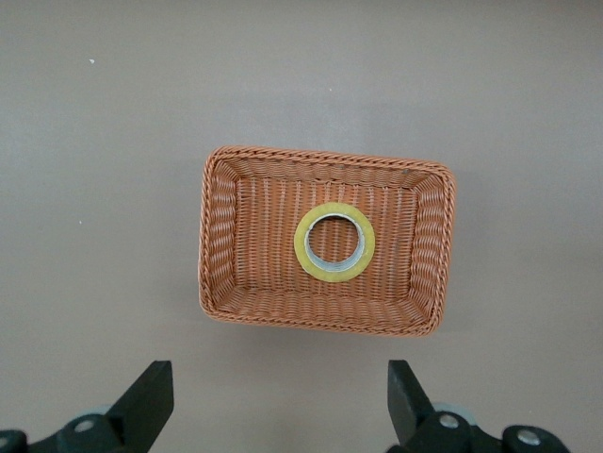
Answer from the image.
Claim one says the tape is the smaller object; claim two says the brown wicker basket @ (x=260, y=191) is the smaller object. Which is wrong, claim two or claim one? claim two
Would a photo of the brown wicker basket @ (x=260, y=191) taken from the same distance as one of the tape show it smaller? no
